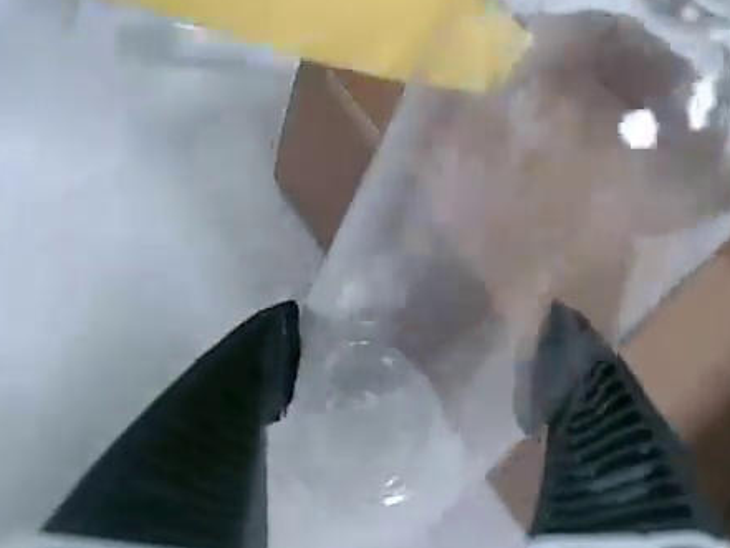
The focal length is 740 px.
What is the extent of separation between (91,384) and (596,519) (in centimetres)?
13.3

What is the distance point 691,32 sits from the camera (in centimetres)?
7.4

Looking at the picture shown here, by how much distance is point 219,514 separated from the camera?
8.7cm

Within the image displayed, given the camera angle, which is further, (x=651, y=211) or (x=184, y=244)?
(x=184, y=244)

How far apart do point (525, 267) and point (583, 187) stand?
13mm

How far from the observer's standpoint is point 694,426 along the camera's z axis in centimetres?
21.0

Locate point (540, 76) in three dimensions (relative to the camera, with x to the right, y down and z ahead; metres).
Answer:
(0.019, -0.021, 0.077)

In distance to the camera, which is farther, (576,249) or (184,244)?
(184,244)

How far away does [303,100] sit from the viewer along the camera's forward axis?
7.53 inches

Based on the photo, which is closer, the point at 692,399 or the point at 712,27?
the point at 712,27

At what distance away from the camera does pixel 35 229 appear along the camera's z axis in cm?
19.7

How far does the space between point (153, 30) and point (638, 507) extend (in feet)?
0.687

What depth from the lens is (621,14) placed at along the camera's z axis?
0.242ft

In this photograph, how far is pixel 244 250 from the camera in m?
0.207

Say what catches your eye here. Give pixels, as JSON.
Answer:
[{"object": "clear bottle", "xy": [588, 129]}]

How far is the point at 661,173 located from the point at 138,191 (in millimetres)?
161

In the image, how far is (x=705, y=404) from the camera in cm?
21.4

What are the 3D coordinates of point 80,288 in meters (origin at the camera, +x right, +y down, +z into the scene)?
(-0.070, 0.003, 0.193)
